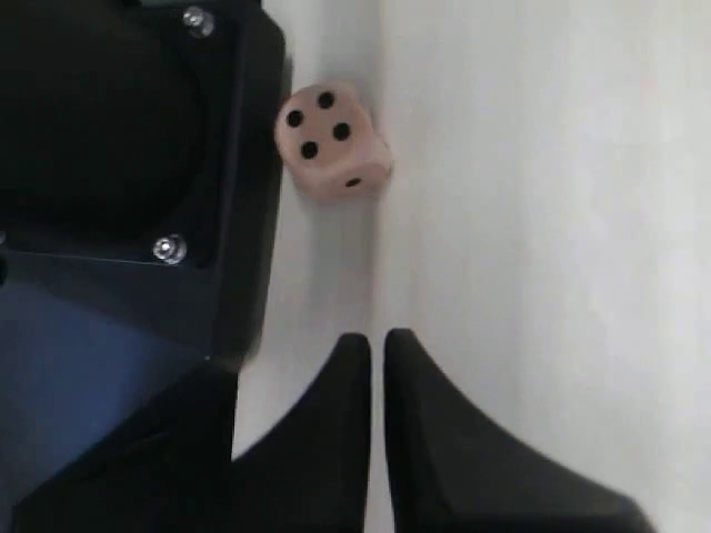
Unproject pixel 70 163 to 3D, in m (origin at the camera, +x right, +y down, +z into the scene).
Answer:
(-0.068, -0.019, 0.131)

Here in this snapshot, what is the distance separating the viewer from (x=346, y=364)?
0.098 meters

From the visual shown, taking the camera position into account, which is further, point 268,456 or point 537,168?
point 537,168

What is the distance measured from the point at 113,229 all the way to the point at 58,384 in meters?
0.065

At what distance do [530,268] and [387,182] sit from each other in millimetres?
56

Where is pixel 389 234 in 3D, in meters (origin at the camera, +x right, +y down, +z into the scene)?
(0.012, -0.003, 0.188)

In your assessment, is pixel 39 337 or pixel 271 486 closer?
pixel 271 486

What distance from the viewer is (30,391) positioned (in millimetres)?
188

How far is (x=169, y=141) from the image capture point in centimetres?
15.4

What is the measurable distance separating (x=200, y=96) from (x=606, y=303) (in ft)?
0.451

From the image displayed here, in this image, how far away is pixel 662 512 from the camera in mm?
152

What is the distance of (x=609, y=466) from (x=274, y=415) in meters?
0.106

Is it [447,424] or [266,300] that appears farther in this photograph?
[266,300]

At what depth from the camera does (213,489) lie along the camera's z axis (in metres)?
0.060

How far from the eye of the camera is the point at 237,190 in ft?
0.561

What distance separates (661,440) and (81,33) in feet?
0.600

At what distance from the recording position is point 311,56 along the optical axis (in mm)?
208

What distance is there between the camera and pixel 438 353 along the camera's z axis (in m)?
0.177

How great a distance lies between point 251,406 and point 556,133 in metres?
0.138

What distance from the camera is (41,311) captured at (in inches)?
7.14

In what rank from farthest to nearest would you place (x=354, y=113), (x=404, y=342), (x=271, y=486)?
(x=354, y=113) > (x=404, y=342) > (x=271, y=486)

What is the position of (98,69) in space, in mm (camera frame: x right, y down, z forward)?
(-61, -41, 131)

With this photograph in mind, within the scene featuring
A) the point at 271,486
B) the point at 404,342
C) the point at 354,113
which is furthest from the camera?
the point at 354,113
